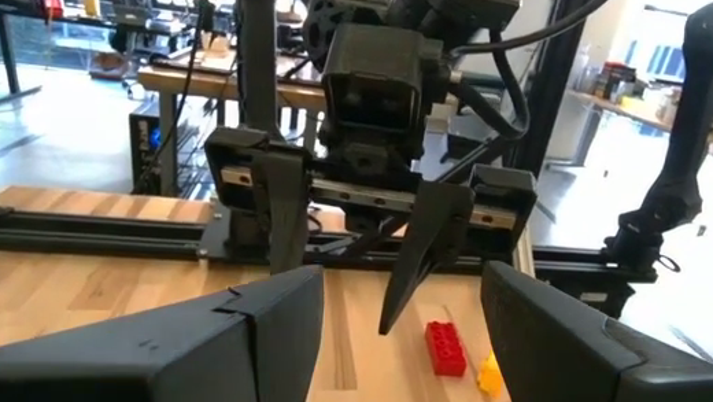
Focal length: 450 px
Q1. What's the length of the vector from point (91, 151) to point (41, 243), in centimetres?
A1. 280.7 centimetres.

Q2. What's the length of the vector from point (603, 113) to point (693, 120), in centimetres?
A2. 377.3 centimetres.

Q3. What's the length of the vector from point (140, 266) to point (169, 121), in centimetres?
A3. 141.1 centimetres.

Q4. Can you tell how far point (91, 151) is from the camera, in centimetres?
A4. 298.0 centimetres.

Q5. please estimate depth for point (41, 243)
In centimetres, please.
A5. 56.3 centimetres.

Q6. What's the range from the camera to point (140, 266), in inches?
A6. 22.3 inches.

